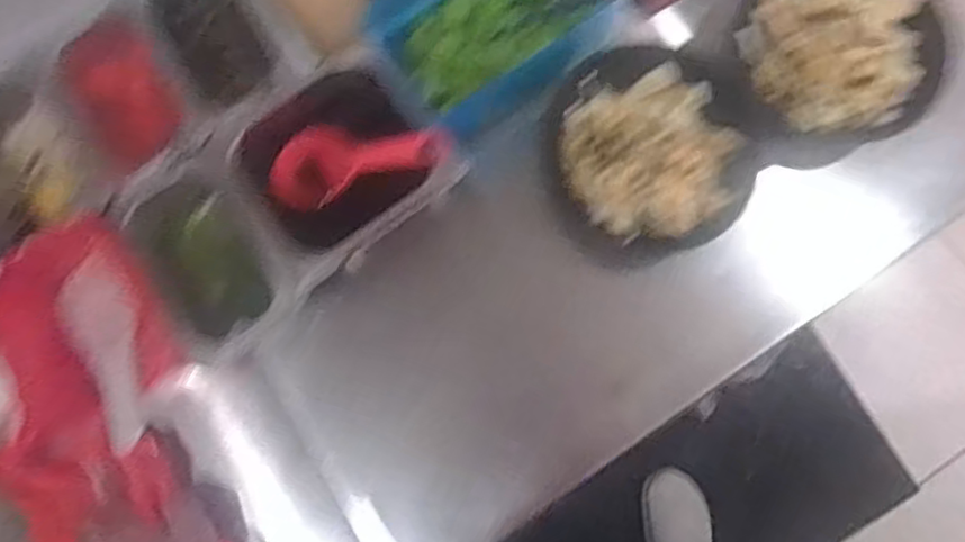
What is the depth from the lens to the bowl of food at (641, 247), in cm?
67.1
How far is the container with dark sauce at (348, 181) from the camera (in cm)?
68.3
